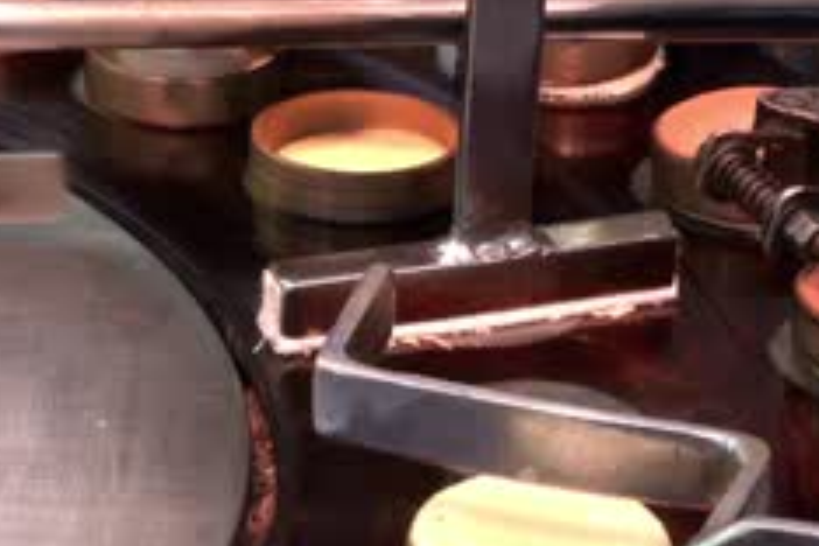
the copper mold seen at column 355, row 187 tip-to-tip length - 0.06 m
